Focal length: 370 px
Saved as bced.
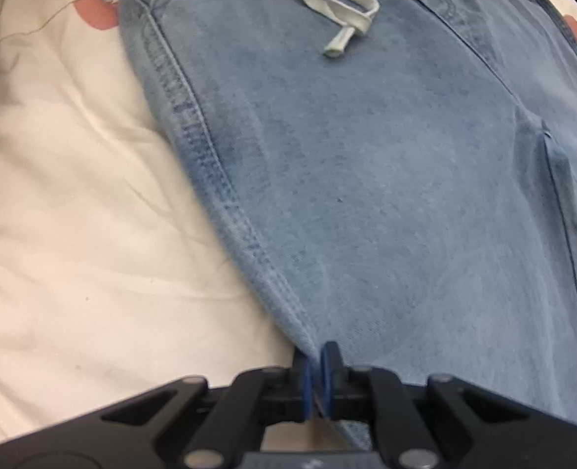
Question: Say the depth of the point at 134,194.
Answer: About 16.7 centimetres.

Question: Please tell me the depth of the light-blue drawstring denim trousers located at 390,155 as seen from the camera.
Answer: The depth is 21.5 centimetres.

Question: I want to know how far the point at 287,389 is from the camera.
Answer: Around 10.1 centimetres.

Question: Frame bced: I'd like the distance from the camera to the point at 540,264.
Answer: Roughly 23.6 centimetres.

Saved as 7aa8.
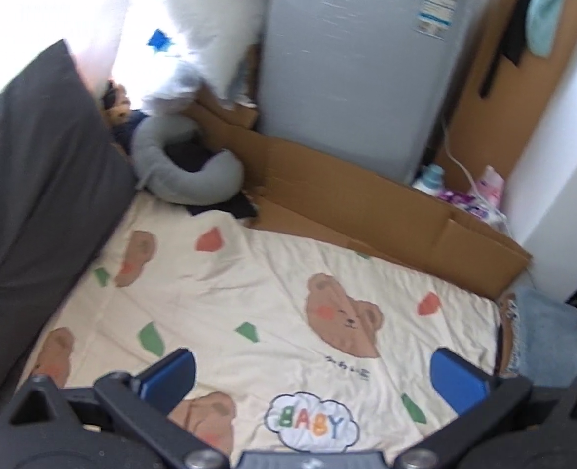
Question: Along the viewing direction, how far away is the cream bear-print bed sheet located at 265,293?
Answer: The camera is 75.2 centimetres from the cream bear-print bed sheet located at 265,293.

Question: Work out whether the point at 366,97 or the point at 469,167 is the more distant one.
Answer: The point at 469,167, by depth.

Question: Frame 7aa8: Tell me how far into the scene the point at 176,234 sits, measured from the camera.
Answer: Somewhere near 75.7 centimetres.

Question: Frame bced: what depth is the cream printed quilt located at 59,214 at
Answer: I'd say 15.3 centimetres.

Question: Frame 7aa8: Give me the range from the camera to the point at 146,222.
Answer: Somewhere near 75.2 centimetres.

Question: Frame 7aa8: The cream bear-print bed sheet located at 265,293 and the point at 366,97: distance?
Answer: About 47.9 centimetres, straight-line.

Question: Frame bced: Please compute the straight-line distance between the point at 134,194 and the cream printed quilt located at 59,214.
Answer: Close to 3.9 centimetres.

